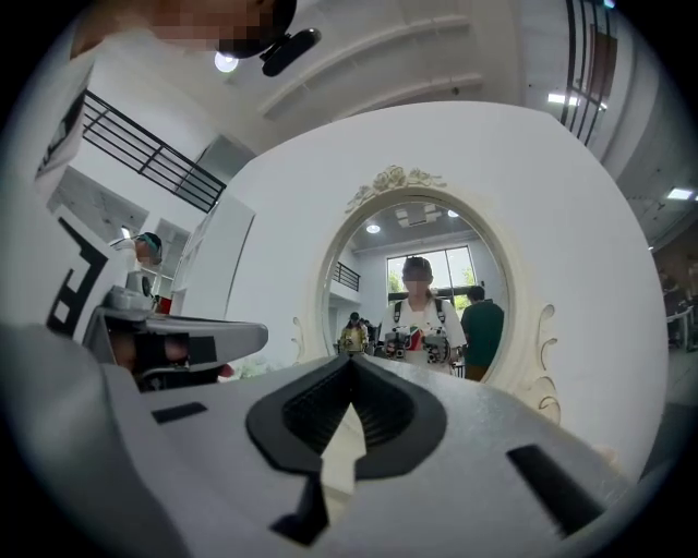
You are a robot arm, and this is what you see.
Input: From where this photo was taken, how far away is pixel (346, 203) in inches? Round it.
Output: 22 inches.
Input: From where this photo was taken, how far away is pixel (326, 262) in inches? Round it.
Output: 19 inches.
Input: From where this photo was taken, how far away is pixel (243, 180) in inches? Round it.
Output: 75 inches.
Input: From where this photo was taken, how far away is pixel (349, 425) in inches? Round it.
Output: 11 inches.
Input: From where this photo was taken, how far away is pixel (290, 266) in inches? Round it.
Output: 24 inches.
